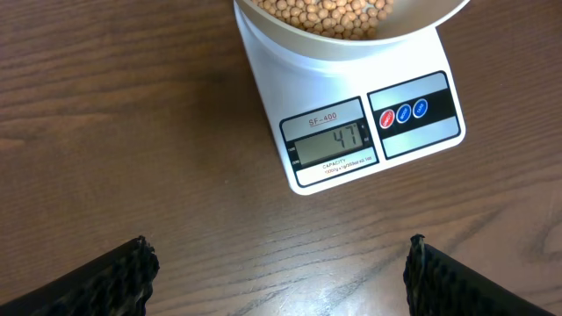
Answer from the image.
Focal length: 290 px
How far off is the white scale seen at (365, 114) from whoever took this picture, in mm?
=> 224 mm.
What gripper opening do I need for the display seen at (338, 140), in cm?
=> 2.0 cm.
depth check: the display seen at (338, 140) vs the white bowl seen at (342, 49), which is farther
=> The display.
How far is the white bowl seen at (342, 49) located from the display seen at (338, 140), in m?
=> 0.085 m.
